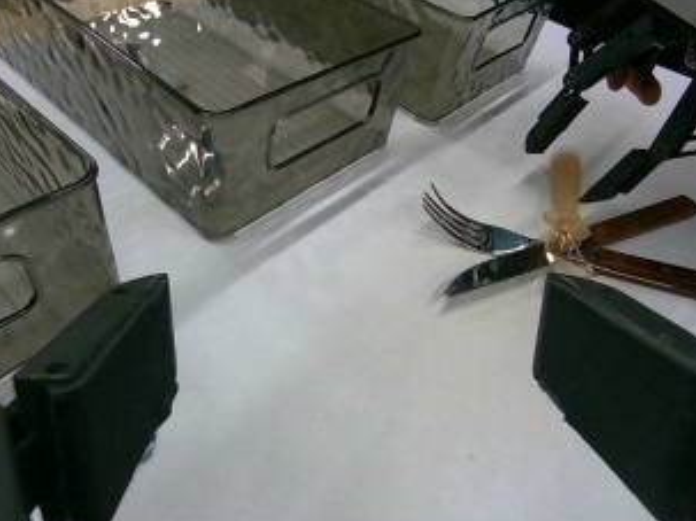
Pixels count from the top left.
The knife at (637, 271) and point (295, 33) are 26.3cm apart.
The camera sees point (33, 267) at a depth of 16.7cm.
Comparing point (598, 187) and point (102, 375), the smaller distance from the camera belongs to point (102, 375).
